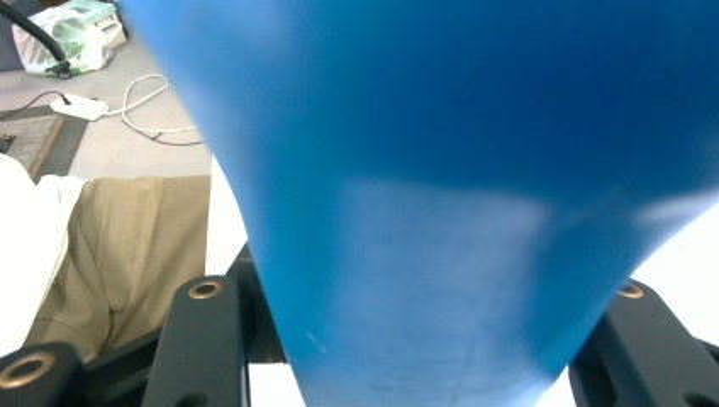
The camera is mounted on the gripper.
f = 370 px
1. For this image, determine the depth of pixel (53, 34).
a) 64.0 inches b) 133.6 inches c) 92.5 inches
a) 64.0 inches
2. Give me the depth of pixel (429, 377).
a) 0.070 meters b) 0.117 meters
a) 0.070 meters
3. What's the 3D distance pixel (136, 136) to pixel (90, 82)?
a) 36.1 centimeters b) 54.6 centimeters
b) 54.6 centimeters
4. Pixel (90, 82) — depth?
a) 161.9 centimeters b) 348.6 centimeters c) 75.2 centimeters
a) 161.9 centimeters
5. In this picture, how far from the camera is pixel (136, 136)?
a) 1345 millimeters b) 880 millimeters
a) 1345 millimeters
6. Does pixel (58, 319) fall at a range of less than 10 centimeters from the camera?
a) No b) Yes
a) No
